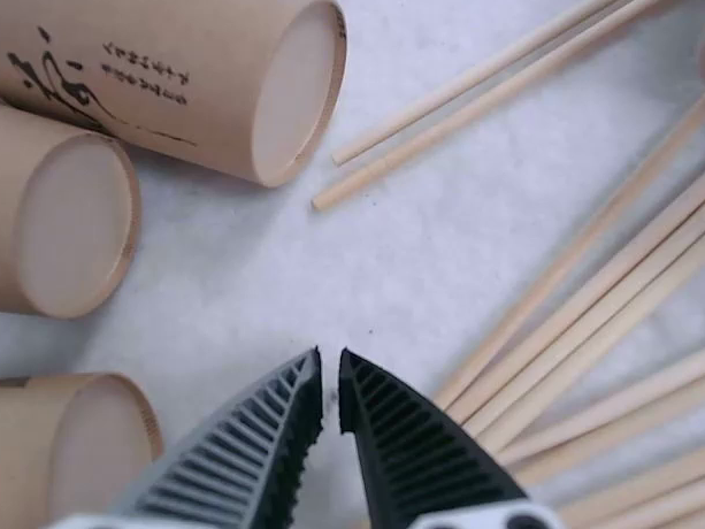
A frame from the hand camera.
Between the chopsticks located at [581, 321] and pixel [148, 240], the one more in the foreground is the chopsticks located at [581, 321].
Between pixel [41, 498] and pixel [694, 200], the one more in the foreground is pixel [41, 498].
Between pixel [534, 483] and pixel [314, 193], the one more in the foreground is pixel [534, 483].
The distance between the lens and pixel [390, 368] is 148 mm.
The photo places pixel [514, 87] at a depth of 155 mm.
